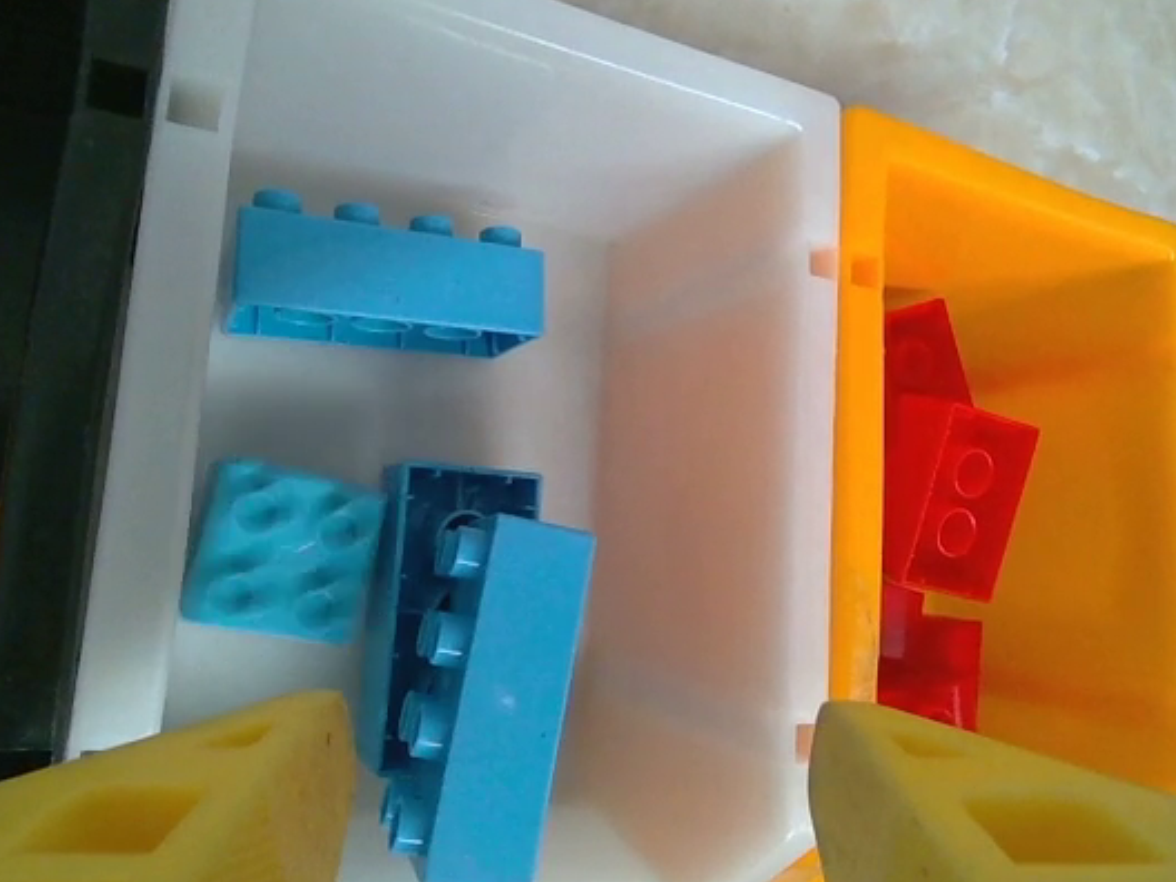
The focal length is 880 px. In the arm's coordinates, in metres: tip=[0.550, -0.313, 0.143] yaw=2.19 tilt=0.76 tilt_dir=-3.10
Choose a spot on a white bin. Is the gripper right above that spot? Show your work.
White bin: at (348, 65)
Where the gripper would land: (369, 657)
Gap right in the image ≈ -0.018 m
Gap up in the image ≈ 0.105 m
Image right, in the arm's axes = (cos(yaw), sin(yaw)) = (cos(2.19), sin(2.19)) = (-0.580, 0.814)
Image up, in the arm's axes = (-sin(yaw), cos(yaw)) = (-0.814, -0.580)
Move = gap right × image right + gap up × image up = -0.018 × (-0.580, 0.814) + 0.105 × (-0.814, -0.580) = (-0.075, -0.076) m
Target = tip + move = (0.550, -0.313) + (-0.075, -0.076) = (0.475, -0.389) m
Distance to move = √((-0.075)² + (-0.076)²) = 0.107 m
Lined up (within 0.02 m)? 0.107 ≥ 0.02, so no
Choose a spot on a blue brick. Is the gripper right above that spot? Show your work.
Blue brick: at (283, 557)
Where the gripper would land: (369, 657)
Gap right in the image ≈ -0.018 m
Gap up in the image ≈ 0.020 m
Image right, in the arm's axes = (cos(yaw), sin(yaw)) = (cos(2.19), sin(2.19)) = (-0.580, 0.814)
Image up, in the arm's axes = (-sin(yaw), cos(yaw)) = (-0.814, -0.580)
Move = gap right × image right + gap up × image up = -0.018 × (-0.580, 0.814) + 0.020 × (-0.814, -0.580) = (-0.006, -0.026) m
Target = tip + move = (0.550, -0.313) + (-0.006, -0.026) = (0.544, -0.339) m
Distance to move = √((-0.006)² + (-0.026)²) = 0.027 m
Lined up (within 0.02 m)? 0.027 ≥ 0.02, so no
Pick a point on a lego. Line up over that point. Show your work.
Lego: at (956, 466)
Where the gripper would land: (369, 657)
Gap right in the image ≈ 0.142 m
Gap up in the image ≈ 0.044 m
Image right, in the arm's axes = (cos(yaw), sin(yaw)) = (cos(2.19), sin(2.19)) = (-0.580, 0.814)
Image up, in the arm's axes = (-sin(yaw), cos(yaw)) = (-0.814, -0.580)
Move = gap right × image right + gap up × image up = 0.142 × (-0.580, 0.814) + 0.044 × (-0.814, -0.580) = (-0.118, 0.090) m
Target = tip + move = (0.550, -0.313) + (-0.118, 0.090) = (0.432, -0.223) m
Distance to move = √((-0.118)² + 0.090²) = 0.148 m
Lined up to begin with (within 0.02 m)? 0.148 ≥ 0.02, so no
